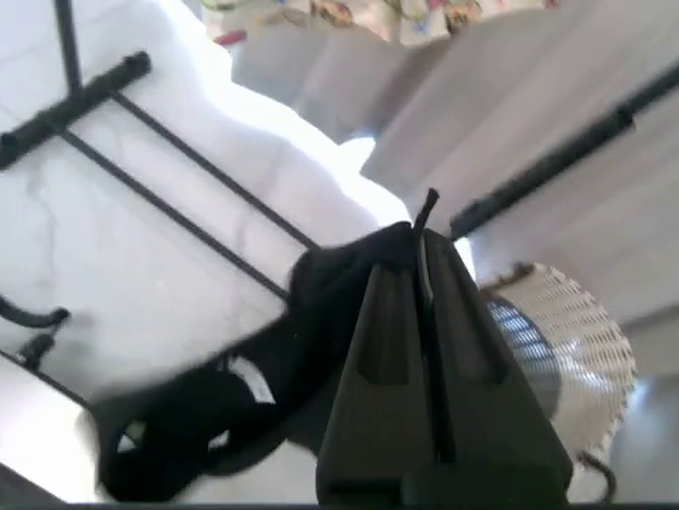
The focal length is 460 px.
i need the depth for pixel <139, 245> 91.5cm
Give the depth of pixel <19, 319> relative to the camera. 80.3cm
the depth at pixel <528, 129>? 83.6cm
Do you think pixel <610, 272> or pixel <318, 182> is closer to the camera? pixel <610, 272>
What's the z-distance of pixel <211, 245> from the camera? 97.0cm
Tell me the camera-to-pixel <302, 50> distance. 97.0cm
